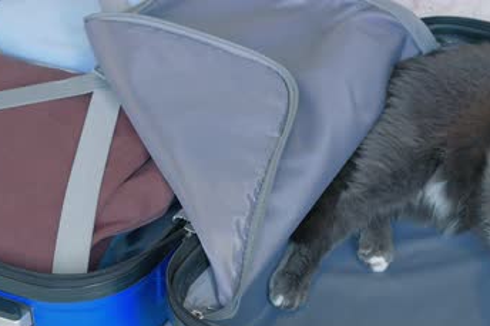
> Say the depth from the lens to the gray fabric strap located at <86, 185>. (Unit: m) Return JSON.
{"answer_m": 1.094}
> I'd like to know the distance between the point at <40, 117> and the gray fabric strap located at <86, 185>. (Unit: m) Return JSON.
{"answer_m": 0.089}
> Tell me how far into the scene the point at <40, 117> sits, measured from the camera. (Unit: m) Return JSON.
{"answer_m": 1.137}
